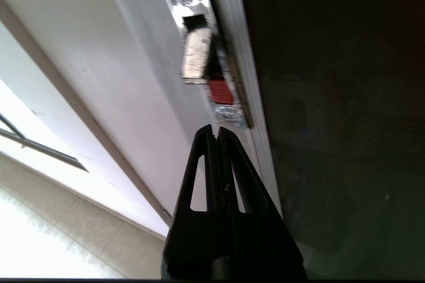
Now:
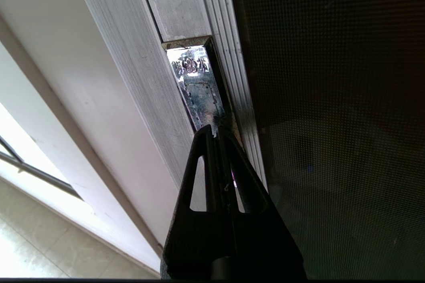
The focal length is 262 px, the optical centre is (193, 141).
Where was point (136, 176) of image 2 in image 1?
[139, 144]
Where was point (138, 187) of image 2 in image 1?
[142, 155]
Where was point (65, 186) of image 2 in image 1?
[69, 159]
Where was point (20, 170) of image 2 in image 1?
[23, 145]
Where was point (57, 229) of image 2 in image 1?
[64, 202]
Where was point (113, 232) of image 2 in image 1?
[119, 201]
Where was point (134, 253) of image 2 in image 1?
[140, 220]
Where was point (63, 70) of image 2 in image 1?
[60, 38]
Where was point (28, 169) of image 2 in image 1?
[31, 145]
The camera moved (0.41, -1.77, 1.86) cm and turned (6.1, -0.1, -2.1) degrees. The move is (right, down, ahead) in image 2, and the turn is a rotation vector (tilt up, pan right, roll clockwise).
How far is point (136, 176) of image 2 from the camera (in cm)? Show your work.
In image 1: (139, 144)
Lens distortion: small
With the camera's turn undone = (139, 144) rotated by (-6.1, 0.1, 2.1) degrees = (139, 170)
Disparity in y = 170 − 176 = -6 px, too small to triangulate
Depth by eye ≈ 80.0 cm
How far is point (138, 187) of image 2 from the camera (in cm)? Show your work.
In image 1: (142, 155)
Lens distortion: small
With the camera's turn undone = (142, 155) rotated by (-6.1, 0.1, 2.1) degrees = (141, 181)
Disparity in y = 181 − 187 = -6 px, too small to triangulate
Depth by eye ≈ 84.7 cm
